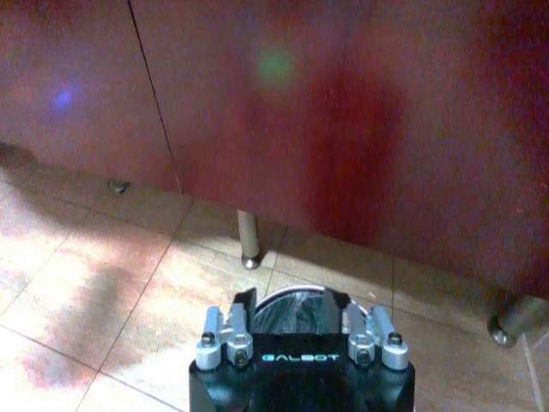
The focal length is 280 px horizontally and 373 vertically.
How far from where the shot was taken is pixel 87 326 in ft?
2.241

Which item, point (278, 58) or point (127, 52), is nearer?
point (278, 58)

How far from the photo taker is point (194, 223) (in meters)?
0.837

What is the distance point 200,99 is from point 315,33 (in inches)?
8.26

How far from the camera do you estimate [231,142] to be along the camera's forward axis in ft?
1.621

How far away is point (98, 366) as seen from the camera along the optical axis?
2.072ft

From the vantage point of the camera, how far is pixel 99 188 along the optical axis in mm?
929

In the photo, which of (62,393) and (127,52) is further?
(62,393)

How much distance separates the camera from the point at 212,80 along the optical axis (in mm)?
436

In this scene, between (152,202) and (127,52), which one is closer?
(127,52)

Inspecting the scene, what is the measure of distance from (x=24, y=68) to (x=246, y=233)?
0.514m

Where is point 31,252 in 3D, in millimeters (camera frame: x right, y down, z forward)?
(-708, 89, 806)

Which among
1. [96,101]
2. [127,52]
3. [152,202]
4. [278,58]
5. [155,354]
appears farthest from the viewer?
[152,202]

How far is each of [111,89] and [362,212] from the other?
484 millimetres

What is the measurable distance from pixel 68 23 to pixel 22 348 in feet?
1.881

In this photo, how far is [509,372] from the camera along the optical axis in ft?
1.927

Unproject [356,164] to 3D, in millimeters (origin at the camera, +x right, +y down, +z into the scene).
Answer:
(127, -56, 440)

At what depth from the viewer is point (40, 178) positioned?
0.968 m

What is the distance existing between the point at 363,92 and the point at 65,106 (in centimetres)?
58.8

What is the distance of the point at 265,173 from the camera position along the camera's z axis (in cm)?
50.9

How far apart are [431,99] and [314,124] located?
6.16 inches

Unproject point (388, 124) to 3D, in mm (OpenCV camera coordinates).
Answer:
(157, -92, 388)

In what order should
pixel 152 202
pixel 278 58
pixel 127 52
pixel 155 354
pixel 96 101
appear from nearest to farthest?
1. pixel 278 58
2. pixel 127 52
3. pixel 96 101
4. pixel 155 354
5. pixel 152 202
